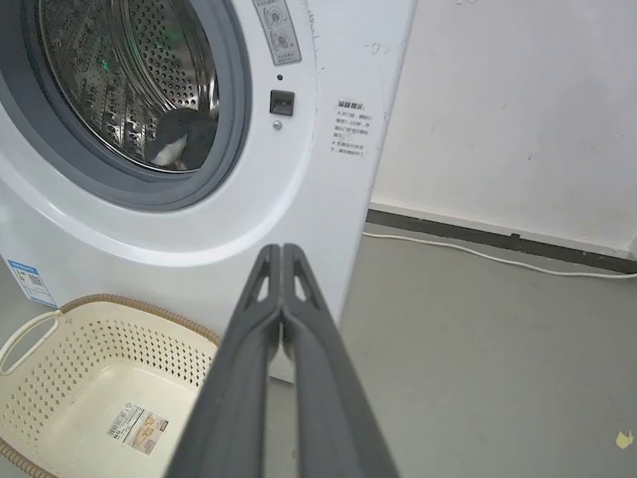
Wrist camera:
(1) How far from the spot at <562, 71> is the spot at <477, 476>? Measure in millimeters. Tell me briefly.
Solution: 776 mm
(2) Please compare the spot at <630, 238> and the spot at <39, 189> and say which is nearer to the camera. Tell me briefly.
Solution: The spot at <39, 189> is in front.
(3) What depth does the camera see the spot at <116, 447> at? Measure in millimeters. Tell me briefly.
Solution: 481 mm, roughly.
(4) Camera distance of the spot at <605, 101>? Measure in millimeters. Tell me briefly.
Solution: The camera is 788 mm from the spot at <605, 101>.
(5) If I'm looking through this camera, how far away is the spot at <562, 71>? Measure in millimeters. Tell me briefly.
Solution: Somewhere near 772 mm.
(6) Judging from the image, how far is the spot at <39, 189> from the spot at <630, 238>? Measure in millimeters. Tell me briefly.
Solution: Roughly 1259 mm in a straight line.
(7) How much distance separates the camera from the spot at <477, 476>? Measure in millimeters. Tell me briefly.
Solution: The depth is 544 mm.
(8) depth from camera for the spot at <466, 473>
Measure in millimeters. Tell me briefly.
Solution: Depth: 544 mm.
